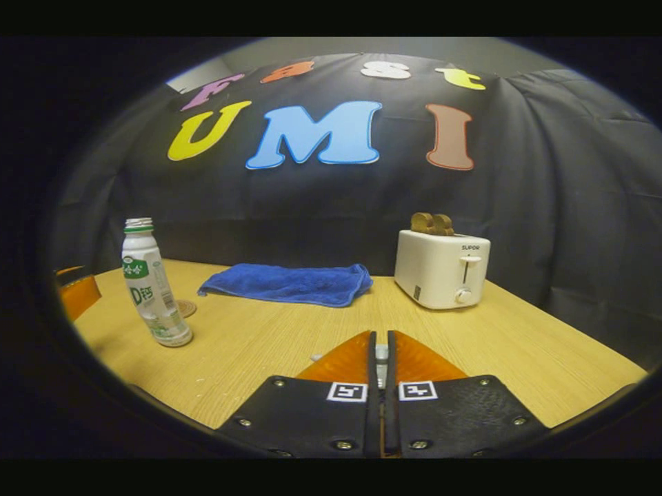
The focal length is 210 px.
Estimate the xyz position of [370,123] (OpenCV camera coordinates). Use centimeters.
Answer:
(9.1, -41.5, 48.8)

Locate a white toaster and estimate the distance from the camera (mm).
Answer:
[442,269], 324 mm

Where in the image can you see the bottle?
[149, 282]

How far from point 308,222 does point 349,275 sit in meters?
0.215

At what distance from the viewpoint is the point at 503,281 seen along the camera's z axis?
18.46 inches

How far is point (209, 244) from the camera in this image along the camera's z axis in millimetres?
659

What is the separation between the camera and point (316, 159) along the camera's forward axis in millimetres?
537

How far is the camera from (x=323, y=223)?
57.1cm

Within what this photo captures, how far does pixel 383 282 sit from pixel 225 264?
53.6 cm

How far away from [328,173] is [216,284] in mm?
428

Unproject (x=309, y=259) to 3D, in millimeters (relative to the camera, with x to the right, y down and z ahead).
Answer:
(-61, 36, 600)

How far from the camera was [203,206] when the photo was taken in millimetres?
634

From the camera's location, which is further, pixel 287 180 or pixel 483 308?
pixel 287 180

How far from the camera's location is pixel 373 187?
0.529 m

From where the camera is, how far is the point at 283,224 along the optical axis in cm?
59.2

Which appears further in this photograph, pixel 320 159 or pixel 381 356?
pixel 320 159

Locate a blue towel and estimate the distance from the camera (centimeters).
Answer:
[287, 284], 43.8 centimeters

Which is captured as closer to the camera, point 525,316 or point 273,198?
point 525,316

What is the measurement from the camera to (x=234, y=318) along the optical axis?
307 millimetres

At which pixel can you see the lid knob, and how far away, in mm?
(380, 354), 100 mm

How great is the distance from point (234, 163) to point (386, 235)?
0.574 meters
